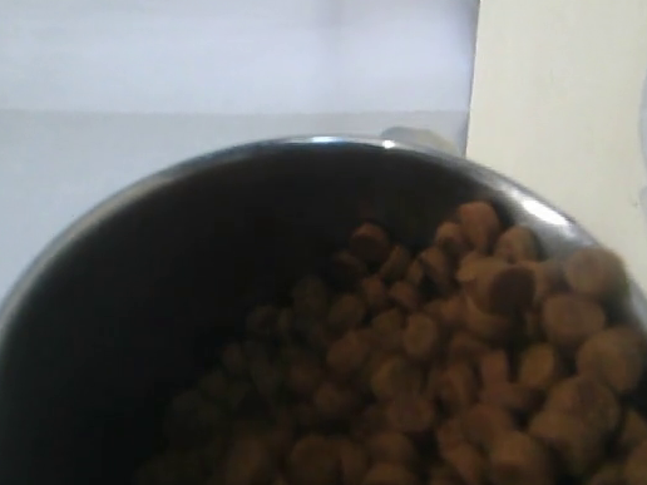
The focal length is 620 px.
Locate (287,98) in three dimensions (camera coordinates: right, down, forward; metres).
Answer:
(-0.022, -0.089, 0.381)

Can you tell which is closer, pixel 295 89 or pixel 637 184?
pixel 637 184

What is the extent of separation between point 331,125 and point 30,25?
0.177 metres

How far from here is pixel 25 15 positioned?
321mm

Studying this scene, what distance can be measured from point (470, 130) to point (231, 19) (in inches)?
7.50

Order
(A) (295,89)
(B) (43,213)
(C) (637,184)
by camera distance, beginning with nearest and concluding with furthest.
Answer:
1. (C) (637,184)
2. (B) (43,213)
3. (A) (295,89)

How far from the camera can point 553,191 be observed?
1.236 ft

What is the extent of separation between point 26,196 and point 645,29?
1.095 feet

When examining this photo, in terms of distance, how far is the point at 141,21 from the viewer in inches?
13.39

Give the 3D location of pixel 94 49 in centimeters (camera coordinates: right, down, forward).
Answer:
(-12.4, -10.5, 33.6)

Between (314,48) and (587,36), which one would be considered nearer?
(587,36)

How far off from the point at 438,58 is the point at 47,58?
0.787 feet

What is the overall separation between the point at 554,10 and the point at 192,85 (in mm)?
216

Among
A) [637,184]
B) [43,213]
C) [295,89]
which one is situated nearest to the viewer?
[637,184]

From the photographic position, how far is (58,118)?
33.9 centimetres

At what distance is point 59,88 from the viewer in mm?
335

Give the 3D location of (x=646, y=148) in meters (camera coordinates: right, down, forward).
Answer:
(0.162, -0.047, 0.310)

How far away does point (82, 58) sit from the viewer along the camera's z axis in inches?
13.19

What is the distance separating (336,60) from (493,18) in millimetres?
115

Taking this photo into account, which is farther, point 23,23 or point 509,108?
point 509,108

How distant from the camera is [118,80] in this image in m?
0.344

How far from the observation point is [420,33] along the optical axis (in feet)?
1.320

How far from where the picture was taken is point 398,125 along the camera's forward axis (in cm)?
41.6
